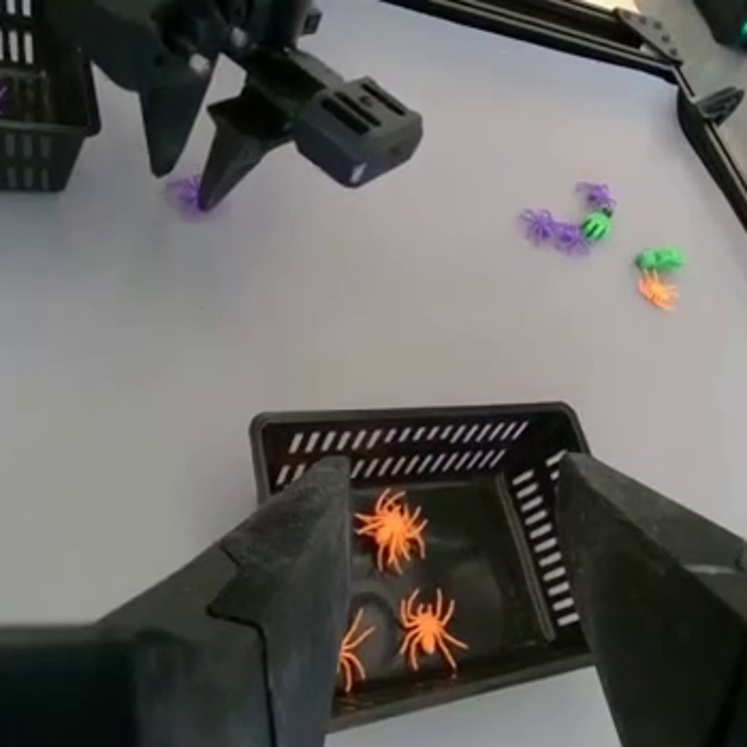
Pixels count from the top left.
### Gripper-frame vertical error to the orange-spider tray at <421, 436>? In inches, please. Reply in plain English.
The TCP, moving up or down in the gripper's frame to center on the orange-spider tray at <421, 436>, needs to go 2.7 in down.

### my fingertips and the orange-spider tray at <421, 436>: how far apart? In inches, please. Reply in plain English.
Measured from the fingertips, the orange-spider tray at <421, 436> is 7.4 in away.

